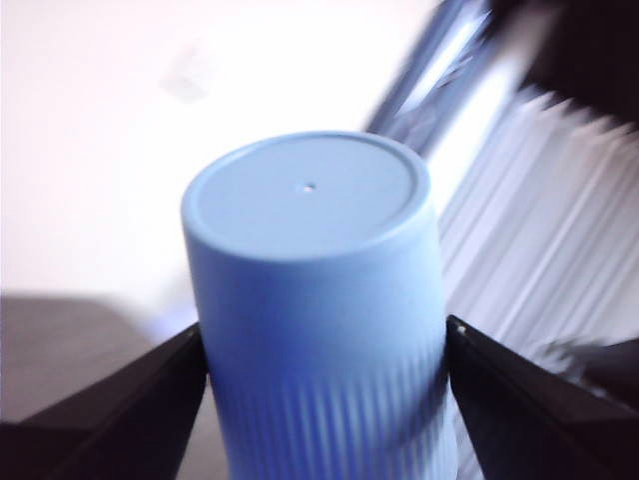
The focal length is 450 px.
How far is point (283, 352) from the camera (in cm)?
9.1
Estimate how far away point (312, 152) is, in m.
0.11
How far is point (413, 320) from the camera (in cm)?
9.7
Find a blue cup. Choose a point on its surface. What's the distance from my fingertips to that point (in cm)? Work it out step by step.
Where the fingertips would meet: pixel (326, 332), depth: about 13.3 cm
Blue cup: pixel (315, 301), depth: about 8.6 cm
Ahead = object depth - fingertip depth = 8.6 - 13.3 = -4.7 cm
Right of the fingertips: about -0.2 cm
Down from the fingertips: about -1.5 cm
Distance = sqrt(ahead^2 + right^2 + down^2) = sqrt((-4.7)^2 + (-0.2)^2 + (-1.5)^2) = 4.9 cm
